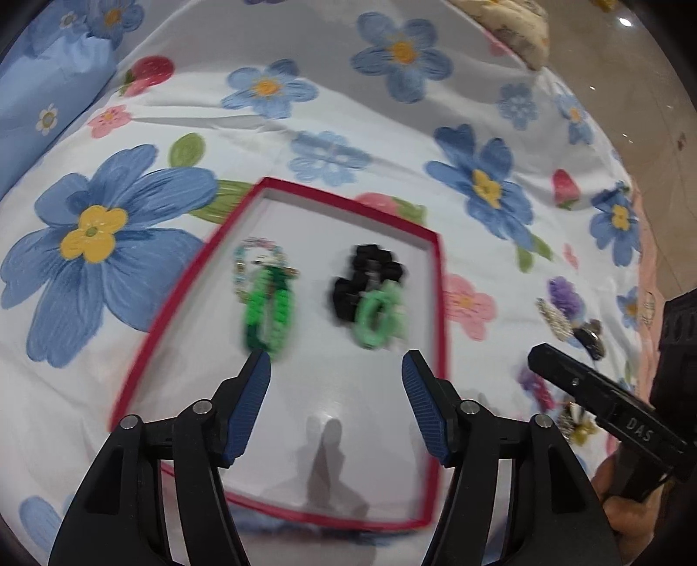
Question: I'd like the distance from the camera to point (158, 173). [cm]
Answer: 24.3

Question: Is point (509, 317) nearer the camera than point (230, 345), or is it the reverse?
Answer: point (230, 345)

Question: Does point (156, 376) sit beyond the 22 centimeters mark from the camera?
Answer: No.

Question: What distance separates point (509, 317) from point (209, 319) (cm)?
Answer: 32.4

